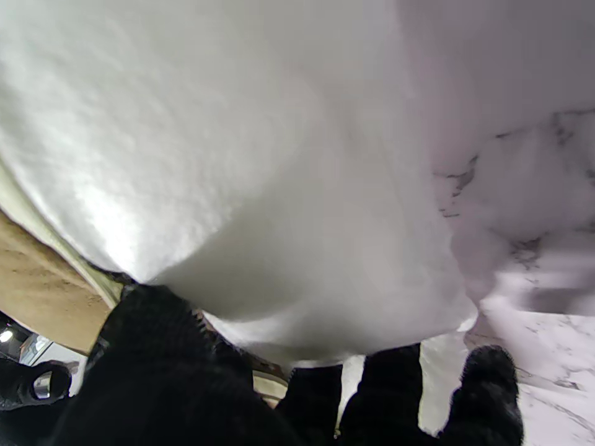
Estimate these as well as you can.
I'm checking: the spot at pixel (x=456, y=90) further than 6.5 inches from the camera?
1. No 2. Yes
1

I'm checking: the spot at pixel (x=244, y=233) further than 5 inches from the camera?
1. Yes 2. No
2

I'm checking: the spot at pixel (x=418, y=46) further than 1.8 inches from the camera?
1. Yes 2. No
1

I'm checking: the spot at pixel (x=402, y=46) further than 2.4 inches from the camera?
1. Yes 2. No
1

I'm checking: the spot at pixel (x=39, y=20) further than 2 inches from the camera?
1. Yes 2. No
1

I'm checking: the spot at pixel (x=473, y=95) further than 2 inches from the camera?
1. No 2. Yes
2

